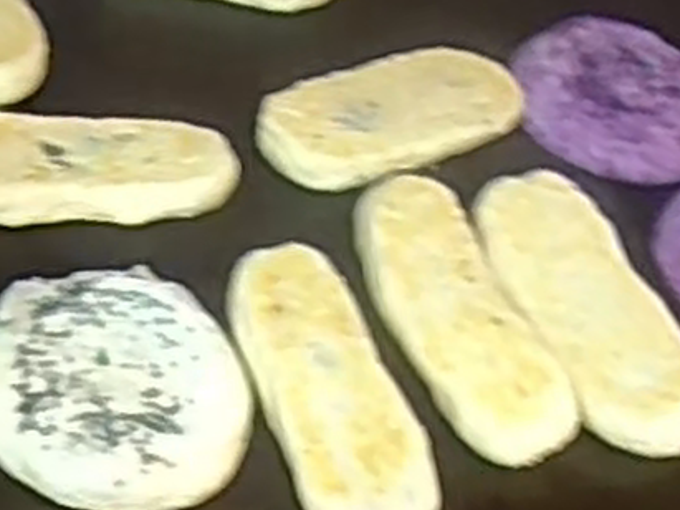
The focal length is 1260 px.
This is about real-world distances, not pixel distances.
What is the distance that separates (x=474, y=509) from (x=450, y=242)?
13.3cm

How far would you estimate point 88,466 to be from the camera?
20.66 inches

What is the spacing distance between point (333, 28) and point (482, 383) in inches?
11.32

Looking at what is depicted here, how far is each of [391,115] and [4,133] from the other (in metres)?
0.210

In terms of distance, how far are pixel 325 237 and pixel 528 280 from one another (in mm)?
100

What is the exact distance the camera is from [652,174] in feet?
2.348

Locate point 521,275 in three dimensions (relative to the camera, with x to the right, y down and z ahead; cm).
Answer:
(8.5, 0.9, 64.5)

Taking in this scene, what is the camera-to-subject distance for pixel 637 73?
75.4cm

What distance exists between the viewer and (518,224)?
66.5cm

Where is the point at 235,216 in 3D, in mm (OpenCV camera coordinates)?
(-55, -20, 662)

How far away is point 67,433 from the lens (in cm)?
53.0

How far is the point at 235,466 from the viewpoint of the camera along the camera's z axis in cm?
55.5

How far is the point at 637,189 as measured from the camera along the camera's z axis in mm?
720

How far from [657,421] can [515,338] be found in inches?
2.76

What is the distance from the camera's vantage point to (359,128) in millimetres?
690

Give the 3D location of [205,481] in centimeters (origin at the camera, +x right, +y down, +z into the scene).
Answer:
(-5.8, 9.6, 54.4)

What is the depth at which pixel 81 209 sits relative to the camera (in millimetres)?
627

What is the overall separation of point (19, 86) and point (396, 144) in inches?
8.14
